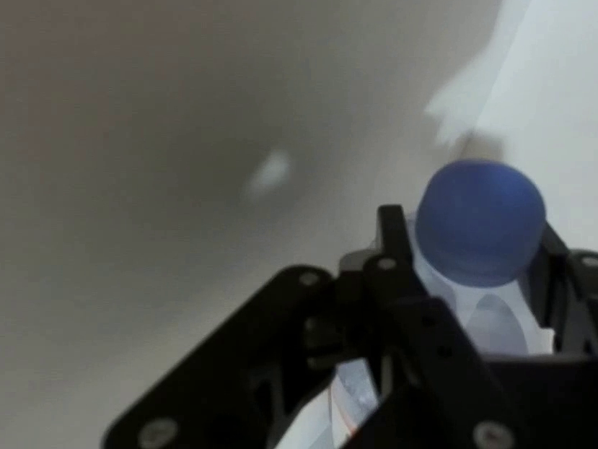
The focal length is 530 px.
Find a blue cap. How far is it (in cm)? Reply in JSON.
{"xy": [480, 221], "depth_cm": 14.7}
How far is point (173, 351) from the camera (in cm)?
13.5
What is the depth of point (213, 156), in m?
0.11
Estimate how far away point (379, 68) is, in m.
0.16
